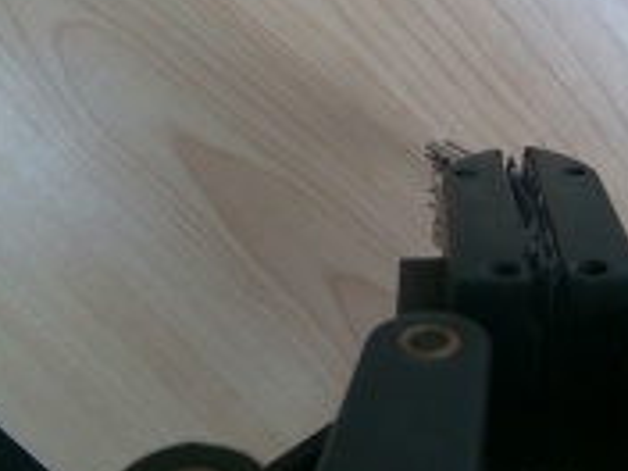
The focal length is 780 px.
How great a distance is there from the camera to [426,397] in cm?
6.6

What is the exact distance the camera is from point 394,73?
0.203 meters

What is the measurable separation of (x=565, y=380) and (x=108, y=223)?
0.560 feet

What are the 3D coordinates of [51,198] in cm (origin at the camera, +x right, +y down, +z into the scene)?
(-7.1, -1.1, 23.0)

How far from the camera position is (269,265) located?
22.4 centimetres

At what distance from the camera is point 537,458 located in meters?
0.083

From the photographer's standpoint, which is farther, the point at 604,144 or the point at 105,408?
the point at 105,408

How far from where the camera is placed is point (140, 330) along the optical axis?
0.236 meters

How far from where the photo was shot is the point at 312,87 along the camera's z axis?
208 mm

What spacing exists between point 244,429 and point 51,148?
0.317ft

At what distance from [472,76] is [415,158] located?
2.7 cm

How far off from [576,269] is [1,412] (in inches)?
8.37

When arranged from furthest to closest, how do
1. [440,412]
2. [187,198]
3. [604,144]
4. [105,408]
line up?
[105,408], [187,198], [604,144], [440,412]

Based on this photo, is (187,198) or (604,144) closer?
(604,144)

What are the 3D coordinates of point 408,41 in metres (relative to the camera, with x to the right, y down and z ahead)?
(0.025, -0.051, 0.200)

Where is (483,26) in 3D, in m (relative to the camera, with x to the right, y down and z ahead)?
(0.044, -0.054, 0.195)

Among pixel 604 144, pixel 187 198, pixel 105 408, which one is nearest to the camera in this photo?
pixel 604 144

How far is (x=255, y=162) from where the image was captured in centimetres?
21.6

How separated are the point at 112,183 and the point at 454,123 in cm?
9.6

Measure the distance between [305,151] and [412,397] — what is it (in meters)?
0.152

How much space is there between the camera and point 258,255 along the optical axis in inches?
8.80

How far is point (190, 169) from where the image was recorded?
0.723ft

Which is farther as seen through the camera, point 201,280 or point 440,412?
point 201,280
